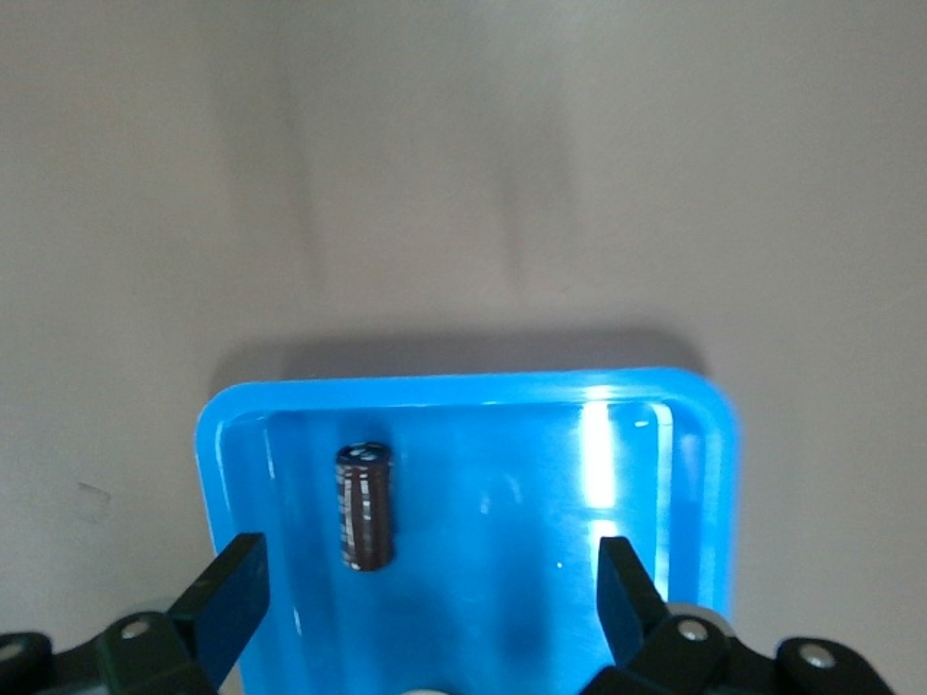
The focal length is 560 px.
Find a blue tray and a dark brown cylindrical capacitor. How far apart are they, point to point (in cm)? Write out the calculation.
Blue tray: pixel (519, 469), depth ≈ 30.0 cm
Dark brown cylindrical capacitor: pixel (362, 464), depth ≈ 28.0 cm
Gap in the image plane ≈ 8.0 cm
Depth gap = 30.0 − 28.0 = 2.0 cm
Straight-line distance = √(gap in the image plane² + depth gap²) = √(8.0² + 2.0²) = 8.2 cm
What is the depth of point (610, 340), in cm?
28.1
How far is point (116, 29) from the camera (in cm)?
26.6
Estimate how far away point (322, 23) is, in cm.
25.7
